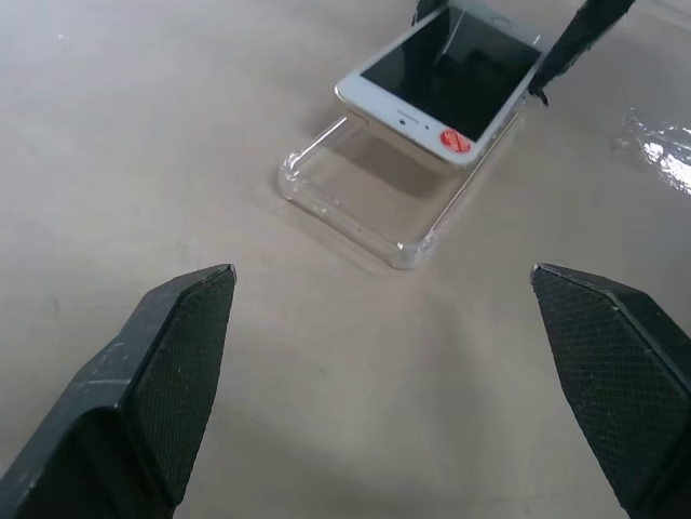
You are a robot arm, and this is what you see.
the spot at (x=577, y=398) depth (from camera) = 8 centimeters
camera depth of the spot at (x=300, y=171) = 16 centimeters
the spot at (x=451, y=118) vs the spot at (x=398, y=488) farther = the spot at (x=451, y=118)
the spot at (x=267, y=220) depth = 14 centimeters
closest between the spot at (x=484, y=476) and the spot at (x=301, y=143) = the spot at (x=484, y=476)
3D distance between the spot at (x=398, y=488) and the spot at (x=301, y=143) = 12 centimeters
